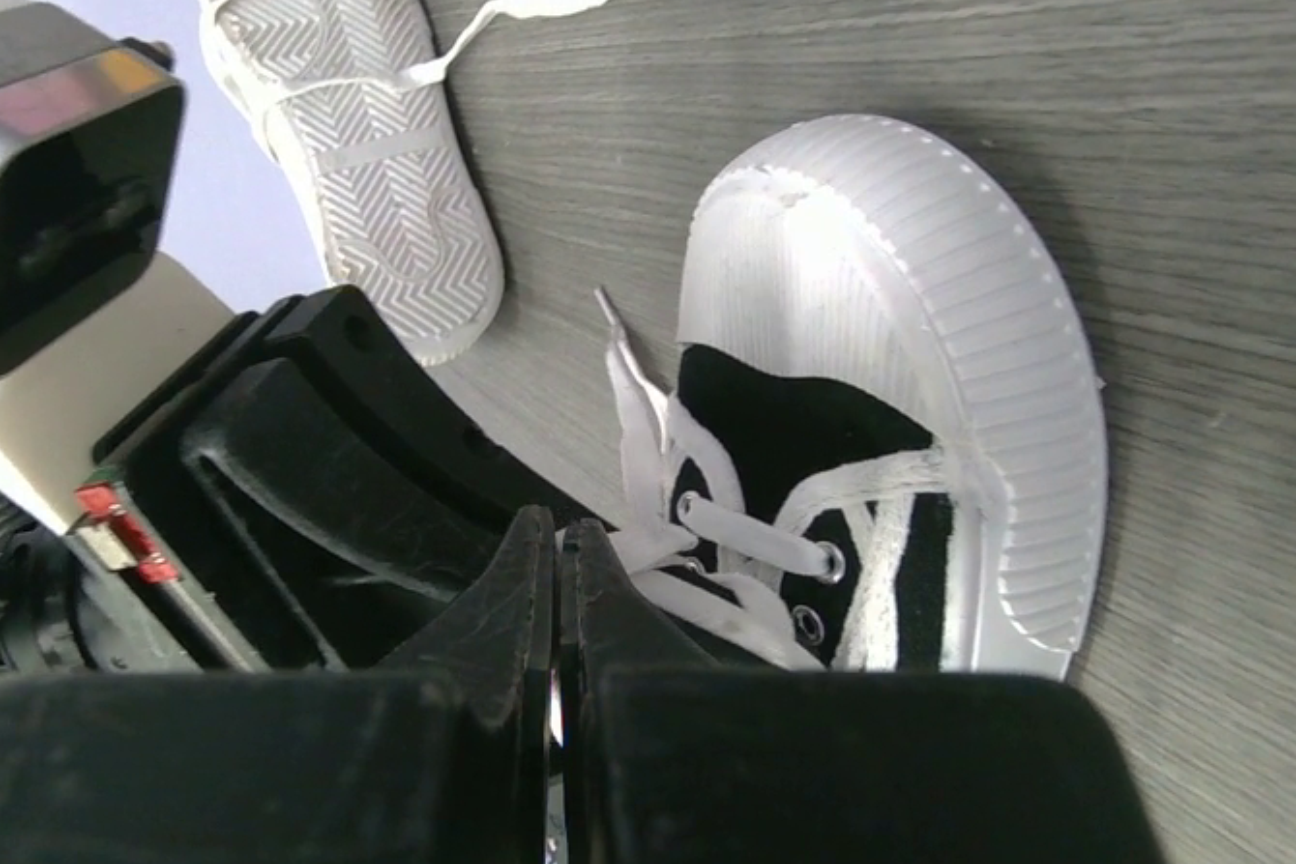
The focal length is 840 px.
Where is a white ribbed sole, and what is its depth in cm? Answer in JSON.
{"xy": [906, 302], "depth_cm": 14.5}
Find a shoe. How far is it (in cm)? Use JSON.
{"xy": [865, 460], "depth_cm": 15.5}
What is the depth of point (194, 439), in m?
0.13
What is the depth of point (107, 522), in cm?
12.7
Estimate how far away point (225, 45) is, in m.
0.38
